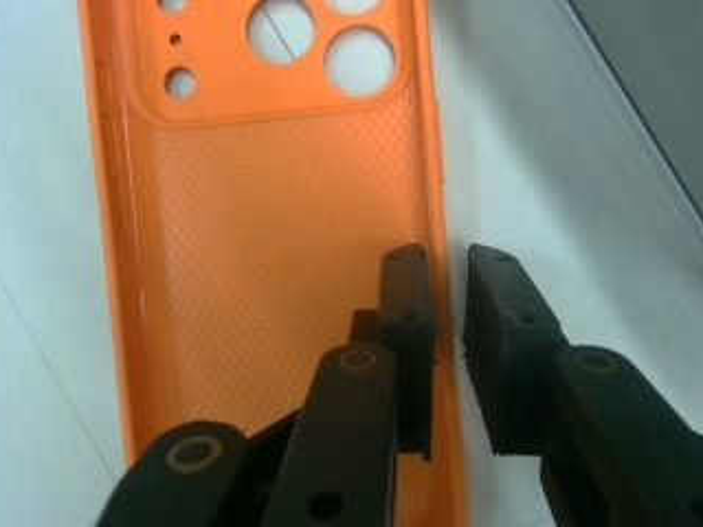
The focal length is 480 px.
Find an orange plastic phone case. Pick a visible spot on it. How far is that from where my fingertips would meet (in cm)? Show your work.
Where the fingertips would meet: pixel (438, 299), depth ≈ 11.2 cm
Orange plastic phone case: pixel (266, 176), depth ≈ 9.8 cm
Ahead = object depth − fingertip depth = 9.8 − 11.2 = -1.4 cm
Right of the fingertips ≈ -3.6 cm
Down from the fingertips ≈ -2.6 cm
Distance = √(ahead² + right² + down²) = √((-1.4)² + (-3.6)² + (-2.6)²) = 4.7 cm
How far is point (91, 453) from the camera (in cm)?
12.1
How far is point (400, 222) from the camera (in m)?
0.098
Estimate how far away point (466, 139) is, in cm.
11.5
